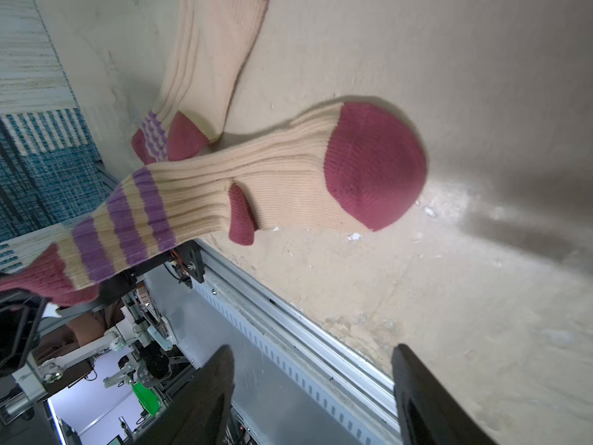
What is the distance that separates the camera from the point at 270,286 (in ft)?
0.894

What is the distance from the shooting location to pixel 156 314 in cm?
89.4

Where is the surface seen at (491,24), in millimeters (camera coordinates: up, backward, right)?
(65, -83, 69)

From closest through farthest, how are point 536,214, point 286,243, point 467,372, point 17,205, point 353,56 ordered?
point 536,214 → point 353,56 → point 467,372 → point 286,243 → point 17,205

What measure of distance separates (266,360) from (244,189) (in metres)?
0.261

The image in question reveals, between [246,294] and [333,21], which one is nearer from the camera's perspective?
[333,21]

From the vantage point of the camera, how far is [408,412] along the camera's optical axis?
0.264 feet

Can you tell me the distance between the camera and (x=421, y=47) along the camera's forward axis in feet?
0.327

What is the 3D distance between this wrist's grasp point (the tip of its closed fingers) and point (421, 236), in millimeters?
84

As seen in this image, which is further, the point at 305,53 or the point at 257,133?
the point at 257,133

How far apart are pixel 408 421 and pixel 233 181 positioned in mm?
176

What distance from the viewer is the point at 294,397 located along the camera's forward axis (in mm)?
349

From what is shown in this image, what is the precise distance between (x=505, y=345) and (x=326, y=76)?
16.3 cm

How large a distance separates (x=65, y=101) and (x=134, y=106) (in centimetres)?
34.9

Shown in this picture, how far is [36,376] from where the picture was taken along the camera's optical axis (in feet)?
2.241

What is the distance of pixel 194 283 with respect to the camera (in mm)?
444

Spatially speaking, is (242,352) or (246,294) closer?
(246,294)

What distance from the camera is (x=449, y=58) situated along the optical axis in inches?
3.73

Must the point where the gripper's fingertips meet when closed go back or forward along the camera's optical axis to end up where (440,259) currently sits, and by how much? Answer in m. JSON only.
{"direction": "forward", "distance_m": 0.035}

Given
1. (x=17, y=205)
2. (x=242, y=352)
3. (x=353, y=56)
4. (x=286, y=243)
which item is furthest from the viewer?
(x=17, y=205)

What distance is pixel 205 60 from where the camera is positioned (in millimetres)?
194

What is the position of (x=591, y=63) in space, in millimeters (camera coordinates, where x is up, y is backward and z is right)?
(46, -71, 92)

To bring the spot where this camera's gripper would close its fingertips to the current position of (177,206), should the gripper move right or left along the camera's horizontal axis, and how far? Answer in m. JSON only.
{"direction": "left", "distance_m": 0.099}

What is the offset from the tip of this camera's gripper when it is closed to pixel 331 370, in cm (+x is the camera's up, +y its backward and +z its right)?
(-9.3, -16.4, 3.1)

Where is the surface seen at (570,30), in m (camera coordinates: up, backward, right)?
(0.056, -0.072, 0.086)

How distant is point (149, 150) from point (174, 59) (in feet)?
0.432

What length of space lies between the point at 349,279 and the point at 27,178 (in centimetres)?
68.2
